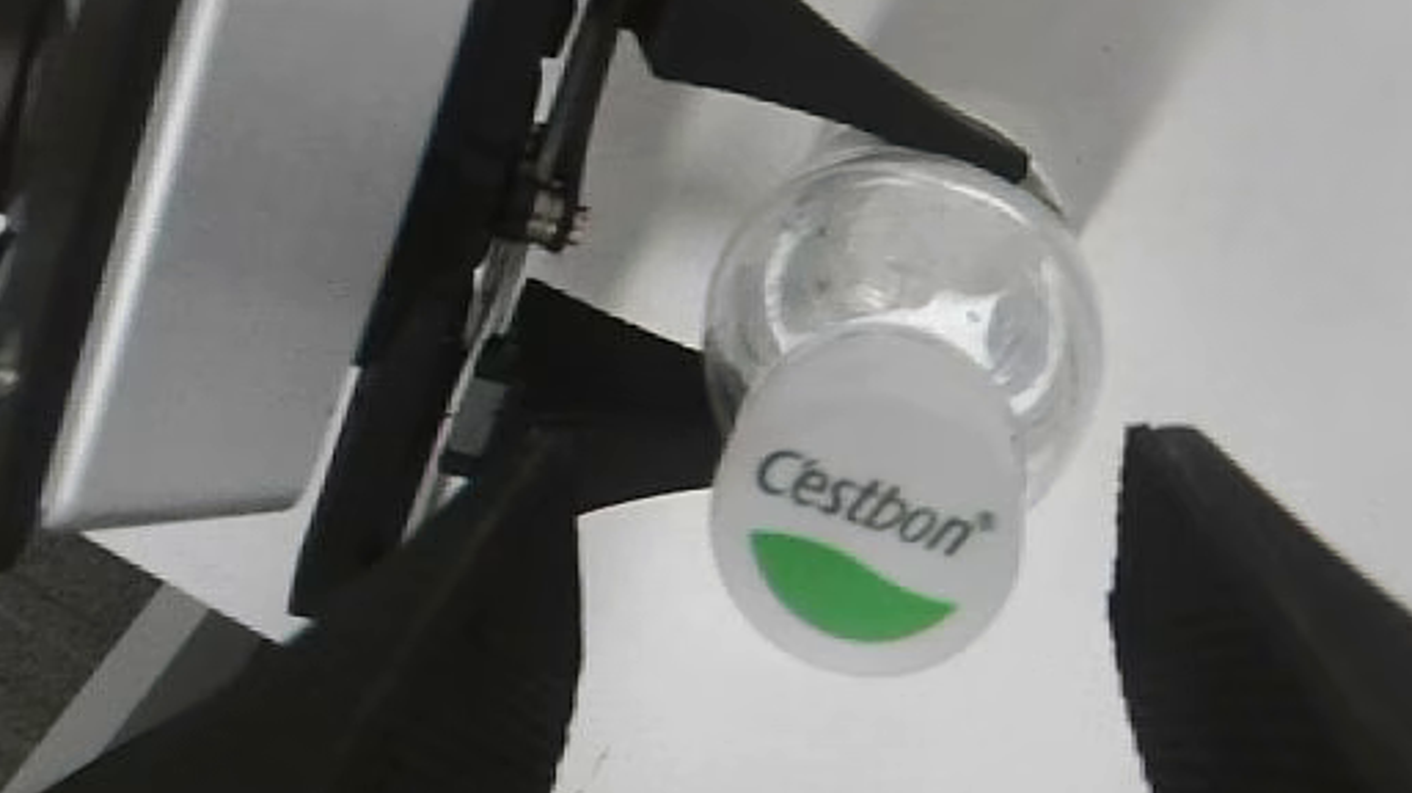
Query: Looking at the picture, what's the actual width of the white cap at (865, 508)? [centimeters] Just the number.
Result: 3
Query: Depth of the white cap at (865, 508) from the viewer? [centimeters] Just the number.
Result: 14
